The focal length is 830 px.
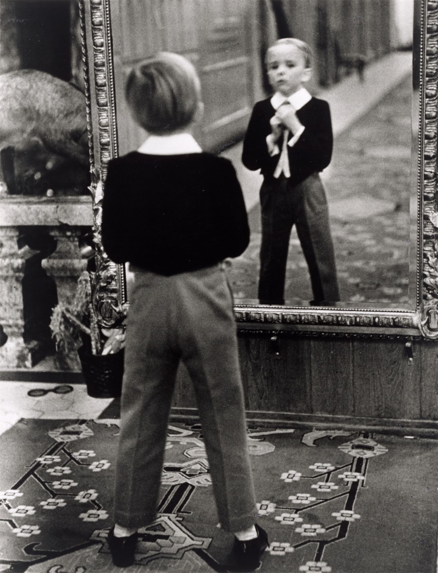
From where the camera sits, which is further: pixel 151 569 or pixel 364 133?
pixel 364 133

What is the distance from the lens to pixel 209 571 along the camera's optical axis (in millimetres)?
2715

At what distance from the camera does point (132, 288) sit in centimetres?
267

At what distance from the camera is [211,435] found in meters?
2.66

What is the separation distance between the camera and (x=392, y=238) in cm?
351

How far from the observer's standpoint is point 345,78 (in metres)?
3.32

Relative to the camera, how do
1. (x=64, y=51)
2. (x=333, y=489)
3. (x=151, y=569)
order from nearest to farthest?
(x=151, y=569)
(x=333, y=489)
(x=64, y=51)

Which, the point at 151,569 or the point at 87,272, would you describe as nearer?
the point at 151,569

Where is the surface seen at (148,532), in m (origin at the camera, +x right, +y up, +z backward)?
(-0.25, -0.88, -2.95)

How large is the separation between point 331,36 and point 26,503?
221cm

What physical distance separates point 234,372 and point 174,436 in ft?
4.09

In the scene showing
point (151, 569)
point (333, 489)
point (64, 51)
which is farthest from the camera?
point (64, 51)

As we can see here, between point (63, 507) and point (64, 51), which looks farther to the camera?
point (64, 51)

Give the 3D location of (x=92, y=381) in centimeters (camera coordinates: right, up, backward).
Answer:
(-63, -47, -412)

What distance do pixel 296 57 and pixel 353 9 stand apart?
288mm

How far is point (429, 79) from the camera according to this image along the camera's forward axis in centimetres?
331

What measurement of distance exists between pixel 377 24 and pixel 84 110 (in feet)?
4.74

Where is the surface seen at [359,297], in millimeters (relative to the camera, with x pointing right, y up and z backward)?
(610, -49, -3604)

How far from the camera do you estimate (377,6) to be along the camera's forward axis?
3254 millimetres

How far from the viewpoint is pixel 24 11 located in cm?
380

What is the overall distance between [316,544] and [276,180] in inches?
58.7

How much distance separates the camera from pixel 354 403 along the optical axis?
3764mm

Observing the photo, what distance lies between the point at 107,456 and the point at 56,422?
1.54 feet
